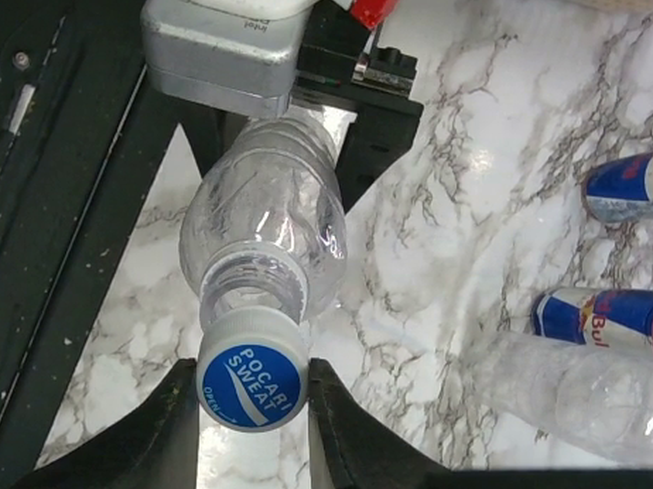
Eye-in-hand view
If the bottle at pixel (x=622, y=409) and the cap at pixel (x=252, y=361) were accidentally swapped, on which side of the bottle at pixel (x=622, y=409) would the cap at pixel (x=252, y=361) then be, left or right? right
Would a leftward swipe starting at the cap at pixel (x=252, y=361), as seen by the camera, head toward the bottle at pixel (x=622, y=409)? no
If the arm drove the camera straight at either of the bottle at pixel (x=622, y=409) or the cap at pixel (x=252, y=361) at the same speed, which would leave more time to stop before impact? the bottle
